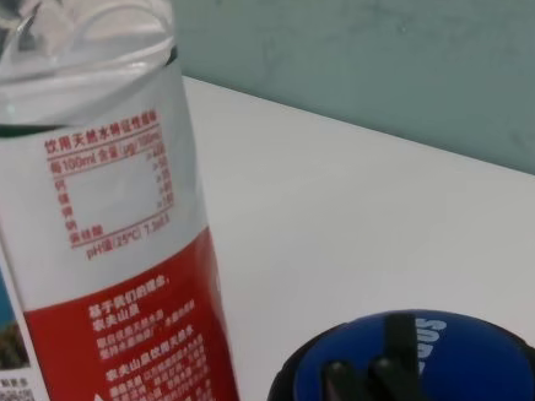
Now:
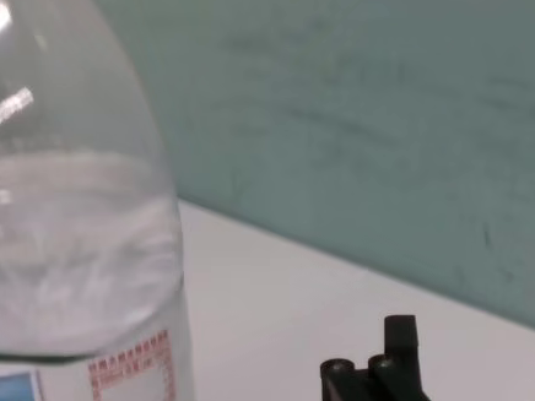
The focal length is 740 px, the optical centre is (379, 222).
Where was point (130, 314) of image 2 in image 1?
[100, 75]
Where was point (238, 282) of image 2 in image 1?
[270, 159]
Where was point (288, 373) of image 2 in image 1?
[326, 245]
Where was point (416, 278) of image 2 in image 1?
[466, 152]
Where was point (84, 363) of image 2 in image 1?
[38, 139]
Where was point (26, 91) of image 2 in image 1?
out of view
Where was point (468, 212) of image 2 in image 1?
[526, 69]
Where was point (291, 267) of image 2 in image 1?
[327, 145]
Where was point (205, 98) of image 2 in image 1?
out of view
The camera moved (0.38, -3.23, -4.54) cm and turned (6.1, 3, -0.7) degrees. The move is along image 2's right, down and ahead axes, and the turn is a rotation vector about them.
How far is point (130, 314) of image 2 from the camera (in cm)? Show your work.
Match in image 1: (100, 75)
Lens distortion: small
With the camera's turn undone = (100, 75) rotated by (-6.1, -3, 0.7) degrees = (61, 150)
Parallax in y = 150 - 314 = -164 px
Pixels from centre = 150 - 222 = -72 px
Depth = (focal length * move down - pixels from centre * move ahead) / parallax = (740 * (-3.23) - (-72) * (-4.54)) / (-164) = (-2390.2 - 326.88) / (-164) = -2717.08 / (-164) = 16.6 cm
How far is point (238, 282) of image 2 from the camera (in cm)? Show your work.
Match in image 1: (270, 159)
Lens distortion: small
With the camera's turn undone = (270, 159) rotated by (-6.1, -3, 0.7) degrees = (231, 236)
Parallax in y = 236 - 282 = -46 px
Pixels from centre = 236 - 222 = 14 px
Depth = (focal length * move down - pixels from centre * move ahead) / parallax = (740 * (-3.23) - 14 * (-4.54)) / (-46) = (-2390.2 - (-63.56)) / (-46) = -2326.64 / (-46) = 50.6 cm
